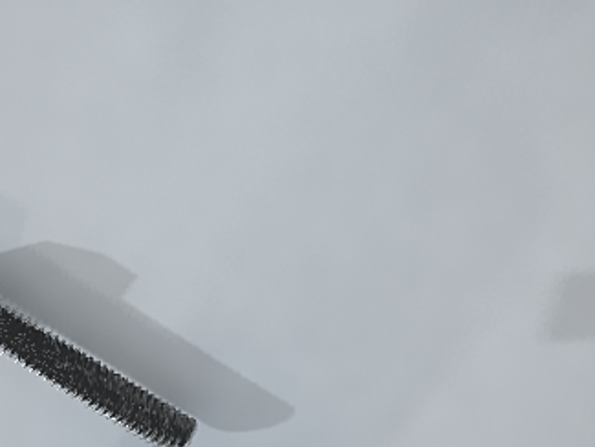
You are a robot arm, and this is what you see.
the bolt seen at (54,359) distance to camera	15.8 cm
pixel (520,158) to the bolt seen at (54,359) straight line	12.5 cm
pixel (511,63) range from camera	16.4 cm
